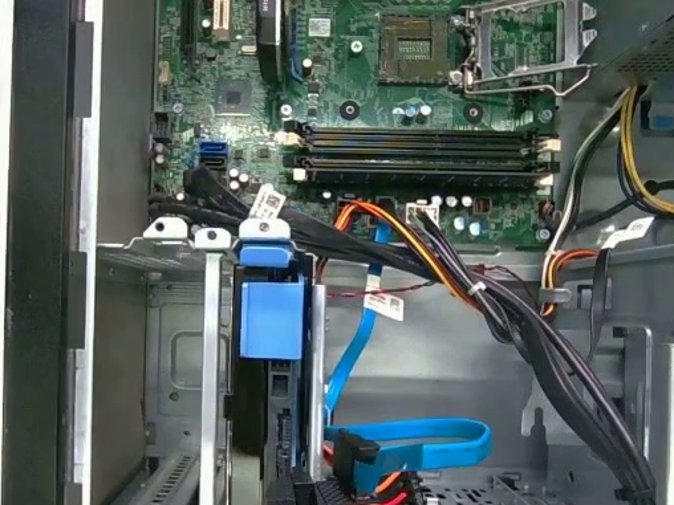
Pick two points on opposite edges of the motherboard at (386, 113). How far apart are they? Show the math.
True size ≈ 24.2 cm
Opposite edges: (154, 113), (555, 113)
Size in pixels = 555 - 154 = 401 px
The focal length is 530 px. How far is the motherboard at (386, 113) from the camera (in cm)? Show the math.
Depth = focal length · true size / size in pixels = 530 · 24.2 / 401 = 32.0 cm
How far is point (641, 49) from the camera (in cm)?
26.3
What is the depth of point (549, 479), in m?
0.316
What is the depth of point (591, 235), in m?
0.323
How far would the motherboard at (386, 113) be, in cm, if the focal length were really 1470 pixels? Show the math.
Depth = focal length · true size / size in pixels = 1470 · 24.2 / 401 = 88.7 cm
